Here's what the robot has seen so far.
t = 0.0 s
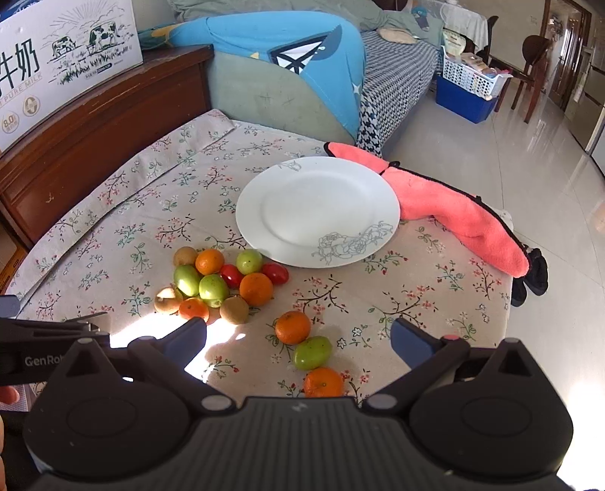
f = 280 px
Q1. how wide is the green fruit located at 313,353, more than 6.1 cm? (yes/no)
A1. No

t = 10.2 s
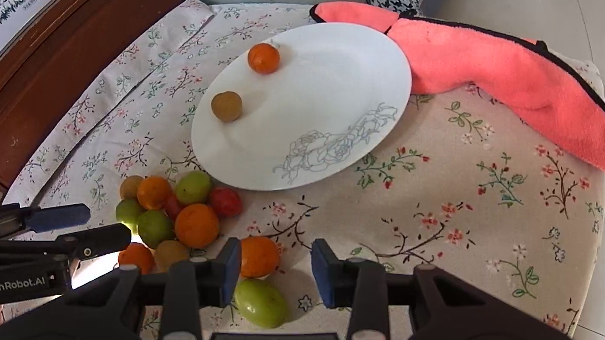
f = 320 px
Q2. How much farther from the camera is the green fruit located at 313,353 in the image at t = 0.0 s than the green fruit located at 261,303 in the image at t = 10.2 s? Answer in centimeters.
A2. 4.8 cm

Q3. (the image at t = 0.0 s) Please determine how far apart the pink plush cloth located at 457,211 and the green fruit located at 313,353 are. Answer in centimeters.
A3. 25.1 cm

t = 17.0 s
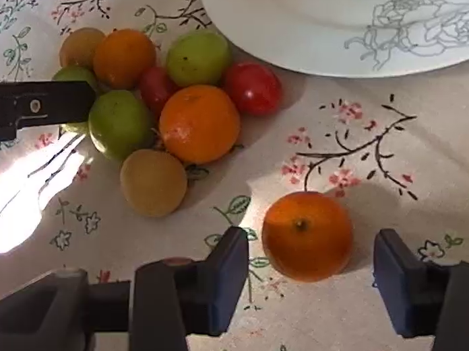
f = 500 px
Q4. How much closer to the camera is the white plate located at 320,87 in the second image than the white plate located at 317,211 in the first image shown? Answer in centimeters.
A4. 7.4 cm

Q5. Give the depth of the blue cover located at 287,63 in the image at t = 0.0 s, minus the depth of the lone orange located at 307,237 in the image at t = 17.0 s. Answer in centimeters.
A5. 25.6 cm

